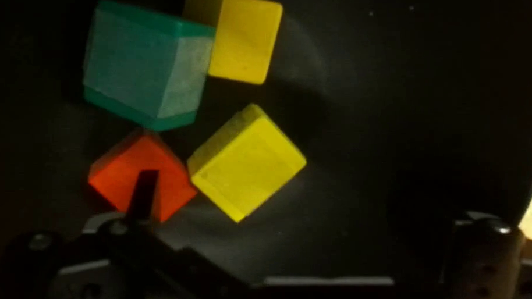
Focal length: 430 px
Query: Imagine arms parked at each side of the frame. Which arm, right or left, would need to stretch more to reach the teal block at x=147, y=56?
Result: Right.
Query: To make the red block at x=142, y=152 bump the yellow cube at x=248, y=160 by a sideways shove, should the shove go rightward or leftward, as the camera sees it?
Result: Rightward.
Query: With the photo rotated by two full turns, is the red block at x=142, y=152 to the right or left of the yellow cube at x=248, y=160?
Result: Left.
